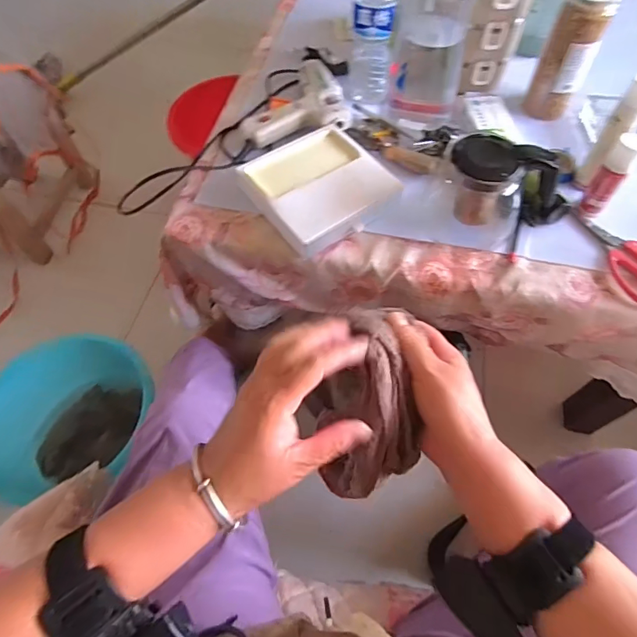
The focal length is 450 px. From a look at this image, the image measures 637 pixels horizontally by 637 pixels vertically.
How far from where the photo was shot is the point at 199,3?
4.185 ft

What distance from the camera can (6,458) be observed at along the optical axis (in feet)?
2.541

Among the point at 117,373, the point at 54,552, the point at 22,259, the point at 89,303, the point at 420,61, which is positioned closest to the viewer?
the point at 54,552

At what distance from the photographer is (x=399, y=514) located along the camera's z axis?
0.943 meters

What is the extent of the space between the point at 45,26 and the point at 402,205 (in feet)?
5.916

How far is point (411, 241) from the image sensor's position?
58.6cm

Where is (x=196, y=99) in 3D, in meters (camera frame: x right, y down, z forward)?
(-0.270, -0.492, 1.010)

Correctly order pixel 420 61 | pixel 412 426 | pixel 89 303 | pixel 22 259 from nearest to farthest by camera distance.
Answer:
pixel 412 426
pixel 420 61
pixel 22 259
pixel 89 303

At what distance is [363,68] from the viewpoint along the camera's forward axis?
2.298 feet

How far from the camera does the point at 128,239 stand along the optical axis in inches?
51.46

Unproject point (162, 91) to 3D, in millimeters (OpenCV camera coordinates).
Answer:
(-472, -697, 1386)

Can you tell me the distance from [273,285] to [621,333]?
465 mm

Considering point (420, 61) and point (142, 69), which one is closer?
point (420, 61)

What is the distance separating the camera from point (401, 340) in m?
0.354

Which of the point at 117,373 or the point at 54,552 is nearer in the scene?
the point at 54,552

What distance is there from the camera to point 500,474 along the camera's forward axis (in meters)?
0.304

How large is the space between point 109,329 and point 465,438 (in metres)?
1.220

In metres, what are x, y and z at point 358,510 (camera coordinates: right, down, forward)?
(0.090, 0.408, 0.981)

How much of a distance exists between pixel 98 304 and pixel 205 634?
3.509 ft

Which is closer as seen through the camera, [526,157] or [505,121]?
[526,157]

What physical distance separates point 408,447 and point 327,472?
10.4 centimetres

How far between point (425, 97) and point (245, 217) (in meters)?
0.334

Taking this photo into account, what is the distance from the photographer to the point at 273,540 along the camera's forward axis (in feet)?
3.289
